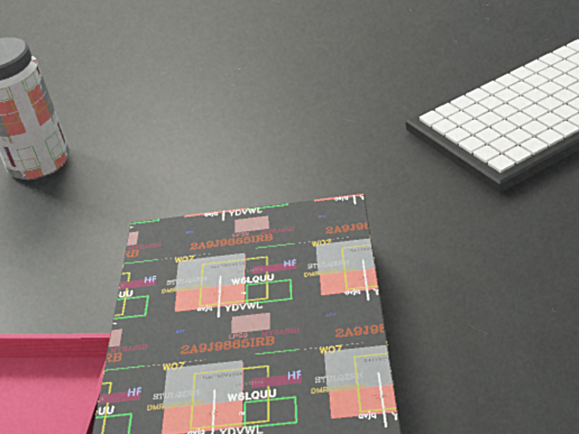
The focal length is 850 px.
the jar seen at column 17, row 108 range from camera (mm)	791
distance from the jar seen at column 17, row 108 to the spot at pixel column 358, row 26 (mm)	415
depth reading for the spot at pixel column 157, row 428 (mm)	527
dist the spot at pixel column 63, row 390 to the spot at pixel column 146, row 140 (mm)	324
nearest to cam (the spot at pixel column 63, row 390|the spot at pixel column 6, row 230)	spot at pixel column 63, row 390
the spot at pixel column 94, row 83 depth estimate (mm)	983
